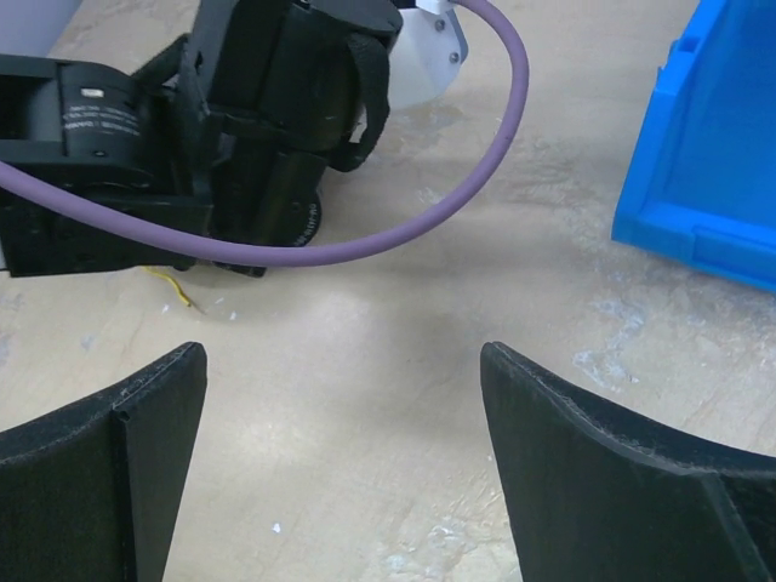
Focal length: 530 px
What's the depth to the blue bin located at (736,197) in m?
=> 0.324
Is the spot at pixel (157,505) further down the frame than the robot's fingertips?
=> yes
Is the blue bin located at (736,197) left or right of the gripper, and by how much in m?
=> right by 0.244
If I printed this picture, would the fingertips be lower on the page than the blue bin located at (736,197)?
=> yes
